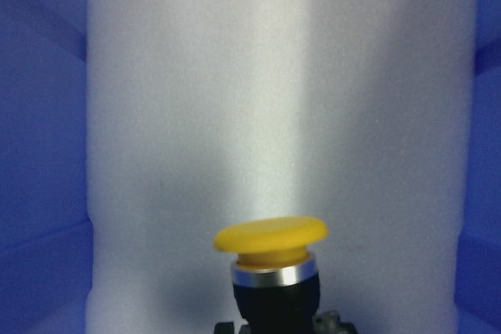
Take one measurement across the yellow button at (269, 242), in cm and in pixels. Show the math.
Physical size ≈ 3.9 cm
Opposite edges: (215, 247), (323, 238)
Size in the image = √((323 − 215)² + (247 − 238)²) = 108 px
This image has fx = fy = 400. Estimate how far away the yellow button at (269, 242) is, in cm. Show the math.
Depth = focal length × physical size / size in the image = 400 × 3.9 / 108 = 14.4 cm
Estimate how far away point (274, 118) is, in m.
0.182
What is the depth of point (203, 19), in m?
0.179
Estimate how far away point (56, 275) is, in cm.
15.6
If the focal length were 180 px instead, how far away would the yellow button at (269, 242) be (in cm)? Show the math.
Depth = focal length × physical size / size in the image = 180 × 3.9 / 108 = 6.5 cm
